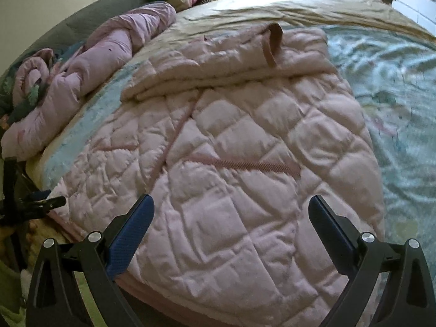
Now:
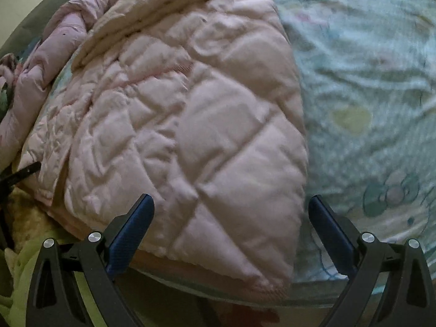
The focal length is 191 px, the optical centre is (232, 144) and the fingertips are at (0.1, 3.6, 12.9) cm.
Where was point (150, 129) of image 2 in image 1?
[268, 233]
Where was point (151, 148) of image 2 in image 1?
[274, 253]
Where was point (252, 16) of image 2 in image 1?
[350, 126]
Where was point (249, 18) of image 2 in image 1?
[347, 129]
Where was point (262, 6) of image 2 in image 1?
[357, 114]
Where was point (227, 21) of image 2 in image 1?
[329, 126]
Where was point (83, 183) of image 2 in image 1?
[171, 262]
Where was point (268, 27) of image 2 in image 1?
[366, 146]
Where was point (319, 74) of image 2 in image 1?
[391, 190]
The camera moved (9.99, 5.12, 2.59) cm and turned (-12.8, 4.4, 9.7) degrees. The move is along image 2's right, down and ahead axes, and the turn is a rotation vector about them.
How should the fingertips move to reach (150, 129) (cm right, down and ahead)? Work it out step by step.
In image 1: (268, 233)
Lens distortion: too large to triangulate
Depth: about 14.9 cm
Right of the camera: about -6.9 cm
Down from the camera: about -1.2 cm
Offset = (right, down, depth) - fingertips = (-6.9, -1.2, 14.9) - (0.1, 3.6, 12.9) = (-7.0, -4.8, 2.0) cm
Would closing now pinch that exact spot? no
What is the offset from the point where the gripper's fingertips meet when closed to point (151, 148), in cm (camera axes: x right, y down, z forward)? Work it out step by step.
In image 1: (274, 253)
Lens distortion: too large to triangulate
Depth: about 13.9 cm
Right of the camera: about -6.3 cm
Down from the camera: about 0.4 cm
Offset = (right, down, depth) - fingertips = (-6.3, 0.4, 13.9) - (0.1, 3.6, 12.9) = (-6.4, -3.2, 1.0) cm
Would closing now pinch that exact spot? no
